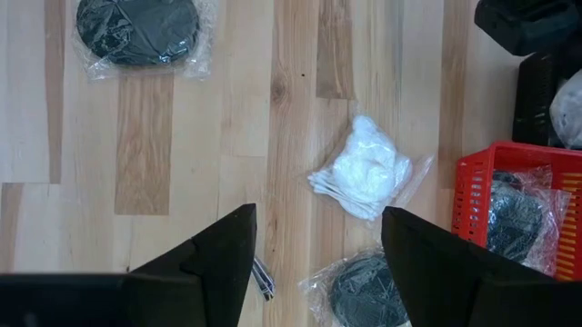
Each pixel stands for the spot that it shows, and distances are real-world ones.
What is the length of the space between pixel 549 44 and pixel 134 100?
314mm

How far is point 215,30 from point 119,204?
0.18 meters

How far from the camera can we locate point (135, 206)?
0.853ft

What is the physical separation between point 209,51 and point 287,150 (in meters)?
0.12

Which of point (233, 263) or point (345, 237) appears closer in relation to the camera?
point (233, 263)

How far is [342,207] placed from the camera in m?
0.28

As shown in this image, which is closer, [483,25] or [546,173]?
[483,25]

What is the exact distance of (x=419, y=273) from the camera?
0.08 meters

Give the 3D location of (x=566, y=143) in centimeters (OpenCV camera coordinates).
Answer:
(25.1, -2.0, 26.7)

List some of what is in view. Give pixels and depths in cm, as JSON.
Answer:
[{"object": "little silvery tube", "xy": [262, 276], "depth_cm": 26.5}, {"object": "white packet", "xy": [364, 173], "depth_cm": 26.5}]

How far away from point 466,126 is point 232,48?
0.25 metres

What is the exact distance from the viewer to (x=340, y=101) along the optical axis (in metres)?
0.29

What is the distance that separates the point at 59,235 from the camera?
0.822 ft

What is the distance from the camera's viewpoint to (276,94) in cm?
27.8

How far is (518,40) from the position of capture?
0.610ft

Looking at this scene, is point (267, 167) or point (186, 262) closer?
point (186, 262)

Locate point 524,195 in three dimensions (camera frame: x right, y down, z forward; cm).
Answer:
(22.4, 3.0, 28.3)

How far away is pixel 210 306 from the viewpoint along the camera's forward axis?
0.06m
